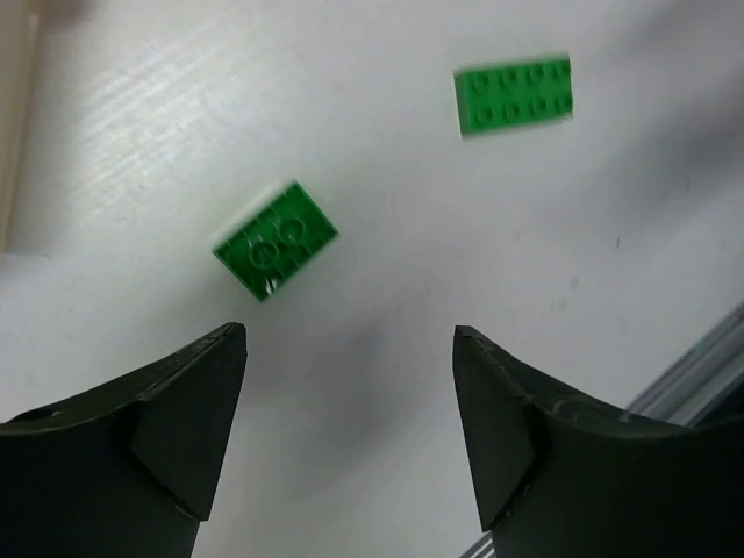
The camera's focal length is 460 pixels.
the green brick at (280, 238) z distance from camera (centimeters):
20.2
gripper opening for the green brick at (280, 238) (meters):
0.031
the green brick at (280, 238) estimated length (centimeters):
4.6
